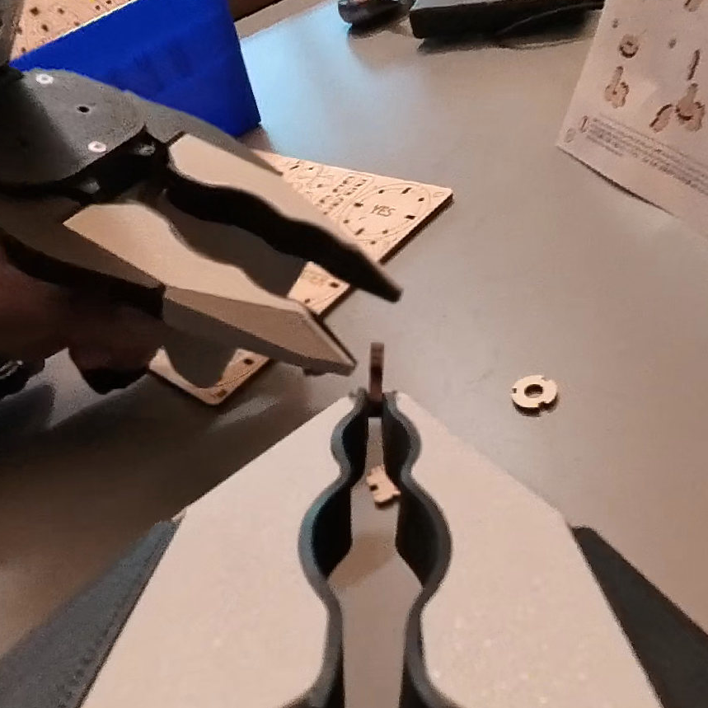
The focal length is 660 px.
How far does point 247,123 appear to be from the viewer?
52.9 centimetres

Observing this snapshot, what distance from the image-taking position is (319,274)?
1.179ft

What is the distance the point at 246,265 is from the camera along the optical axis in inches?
10.88

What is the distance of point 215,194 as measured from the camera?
0.258 meters

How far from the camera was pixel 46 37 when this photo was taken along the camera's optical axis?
0.583m

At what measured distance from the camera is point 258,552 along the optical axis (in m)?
0.087

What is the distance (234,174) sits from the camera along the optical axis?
264 mm

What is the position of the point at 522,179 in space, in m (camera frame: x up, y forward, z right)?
(0.091, 0.376, 0.093)

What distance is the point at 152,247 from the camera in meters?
0.227

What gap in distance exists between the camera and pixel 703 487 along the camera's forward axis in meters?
0.209
